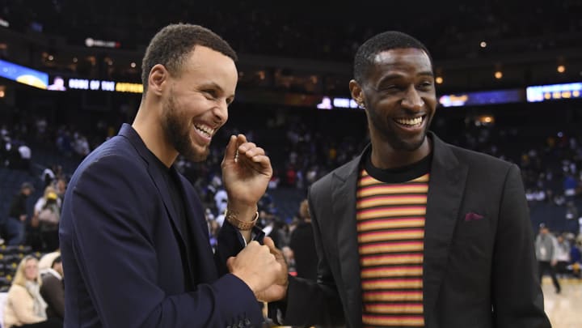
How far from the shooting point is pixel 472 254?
1958mm

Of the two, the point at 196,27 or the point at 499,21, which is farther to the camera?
the point at 499,21

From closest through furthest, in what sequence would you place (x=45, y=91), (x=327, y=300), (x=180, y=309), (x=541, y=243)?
(x=180, y=309)
(x=327, y=300)
(x=541, y=243)
(x=45, y=91)

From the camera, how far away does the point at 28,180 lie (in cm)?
1544

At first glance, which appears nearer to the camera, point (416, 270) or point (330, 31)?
point (416, 270)

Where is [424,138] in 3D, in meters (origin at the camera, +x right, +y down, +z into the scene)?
(0.52, -0.10, 2.24)

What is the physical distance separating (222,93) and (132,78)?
1004 inches

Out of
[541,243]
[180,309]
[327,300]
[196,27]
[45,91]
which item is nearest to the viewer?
[180,309]

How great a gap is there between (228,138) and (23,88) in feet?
29.6

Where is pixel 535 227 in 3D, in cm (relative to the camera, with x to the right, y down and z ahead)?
(863, 223, 2045)

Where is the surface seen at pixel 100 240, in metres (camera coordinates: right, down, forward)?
(-0.48, 0.19, 1.47)

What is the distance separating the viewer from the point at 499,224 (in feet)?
6.45

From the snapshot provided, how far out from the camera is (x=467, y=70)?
3142 cm

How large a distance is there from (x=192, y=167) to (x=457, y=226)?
60.5 feet

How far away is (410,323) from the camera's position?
2.02 meters

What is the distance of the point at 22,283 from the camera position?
574 centimetres

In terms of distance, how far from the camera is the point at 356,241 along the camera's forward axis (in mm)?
2158

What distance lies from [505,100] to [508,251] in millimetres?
29125

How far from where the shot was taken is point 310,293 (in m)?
2.25

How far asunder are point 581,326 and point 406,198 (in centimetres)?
748

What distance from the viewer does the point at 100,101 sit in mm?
26781

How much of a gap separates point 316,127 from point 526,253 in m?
31.0

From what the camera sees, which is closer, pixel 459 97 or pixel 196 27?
pixel 196 27
